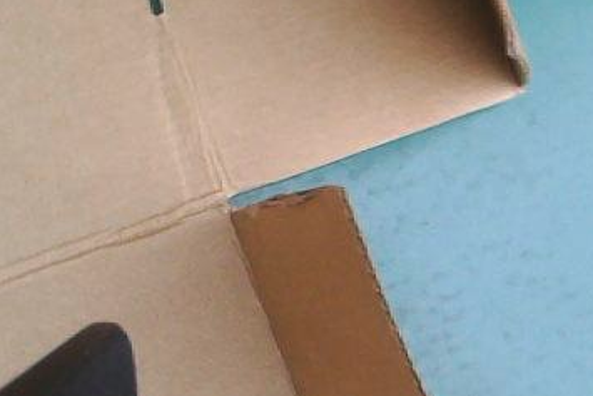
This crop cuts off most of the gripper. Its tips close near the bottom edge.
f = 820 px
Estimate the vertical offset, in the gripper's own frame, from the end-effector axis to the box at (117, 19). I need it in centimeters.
Up 2.4 centimeters.
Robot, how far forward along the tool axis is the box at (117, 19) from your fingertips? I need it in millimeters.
161 millimeters.
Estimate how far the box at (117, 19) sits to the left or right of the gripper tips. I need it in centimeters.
Left 8.3 centimeters.
